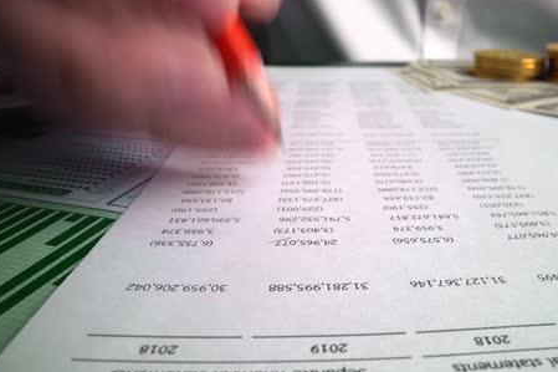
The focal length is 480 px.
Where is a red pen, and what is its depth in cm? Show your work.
Location: (249, 71)
Edge pixels: (226, 19), (282, 143)
Apparent span = sqrt((282 - 226)**2 + (143 - 19)**2) = 136 px
Actual span ~ 4.5 cm
Distance from the camera = focal length * actual span / apparent span = 480 * 4.5 / 136 = 15.9 cm
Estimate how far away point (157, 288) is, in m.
0.122
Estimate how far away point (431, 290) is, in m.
0.123
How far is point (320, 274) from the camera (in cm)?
12.7
